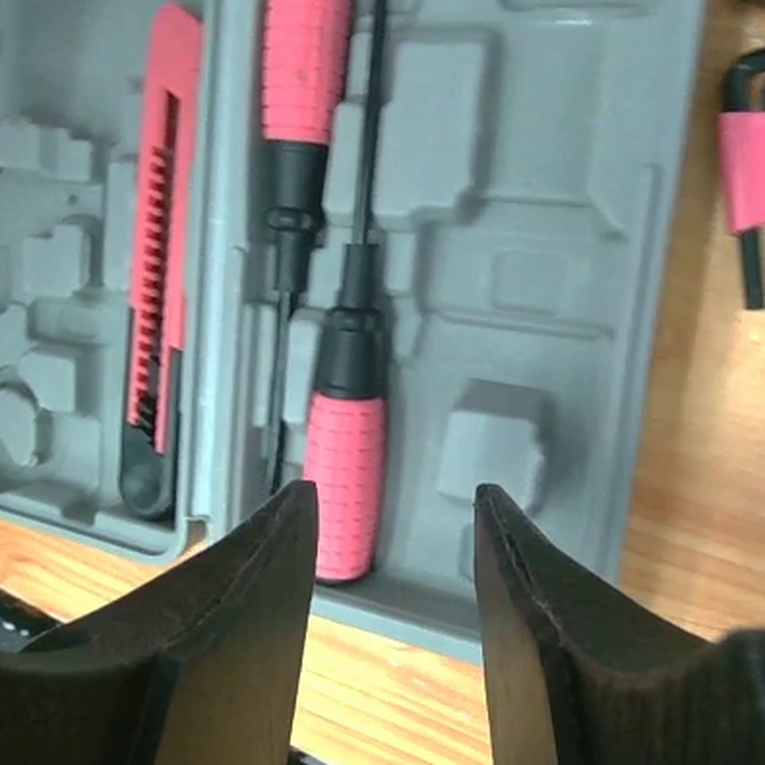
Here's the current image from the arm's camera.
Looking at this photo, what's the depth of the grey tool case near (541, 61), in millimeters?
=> 188
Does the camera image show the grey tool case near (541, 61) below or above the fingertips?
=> above
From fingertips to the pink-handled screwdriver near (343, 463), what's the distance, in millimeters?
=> 62
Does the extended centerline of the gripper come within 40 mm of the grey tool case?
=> no
